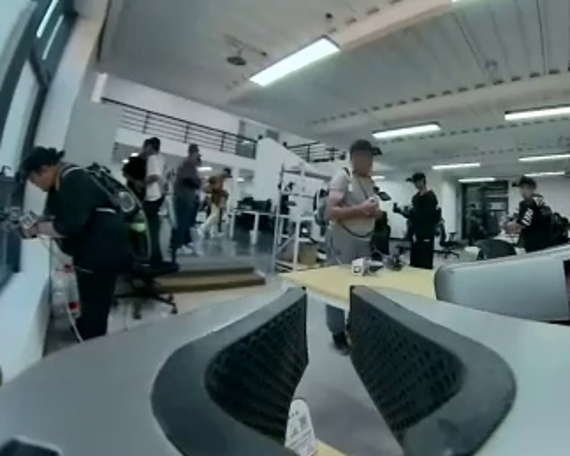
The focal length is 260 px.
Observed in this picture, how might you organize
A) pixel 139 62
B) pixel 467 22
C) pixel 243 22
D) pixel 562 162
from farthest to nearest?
1. pixel 562 162
2. pixel 139 62
3. pixel 243 22
4. pixel 467 22

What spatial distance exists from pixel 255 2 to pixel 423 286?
98.42 inches

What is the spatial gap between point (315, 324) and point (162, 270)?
5.110 feet

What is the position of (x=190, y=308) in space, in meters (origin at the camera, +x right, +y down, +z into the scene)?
(-0.941, 0.827, 2.714)

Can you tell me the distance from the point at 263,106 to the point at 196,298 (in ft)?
10.065

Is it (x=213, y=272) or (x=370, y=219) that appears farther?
(x=213, y=272)

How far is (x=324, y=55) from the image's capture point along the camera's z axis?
1.922 metres

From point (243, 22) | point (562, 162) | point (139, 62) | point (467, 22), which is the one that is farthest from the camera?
point (562, 162)

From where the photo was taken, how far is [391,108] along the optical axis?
11.648ft

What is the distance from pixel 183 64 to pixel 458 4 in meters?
3.168

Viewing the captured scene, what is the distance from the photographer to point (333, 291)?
4.442 feet

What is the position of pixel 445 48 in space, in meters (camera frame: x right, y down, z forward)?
(1.588, -1.731, 1.925)

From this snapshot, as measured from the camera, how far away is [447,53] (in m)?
1.996

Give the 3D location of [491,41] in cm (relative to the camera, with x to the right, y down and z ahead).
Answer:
(194.5, -168.0, 162.6)

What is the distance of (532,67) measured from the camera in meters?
1.796

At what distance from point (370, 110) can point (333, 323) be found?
3.202 meters

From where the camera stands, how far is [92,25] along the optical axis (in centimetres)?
172.4

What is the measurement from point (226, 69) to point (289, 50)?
1018mm

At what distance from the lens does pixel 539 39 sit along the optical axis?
54.01 inches

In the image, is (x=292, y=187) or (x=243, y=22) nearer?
(x=243, y=22)

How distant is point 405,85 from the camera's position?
9.200 ft

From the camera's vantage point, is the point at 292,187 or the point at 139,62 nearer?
the point at 139,62

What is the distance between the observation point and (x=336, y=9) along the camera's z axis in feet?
5.569
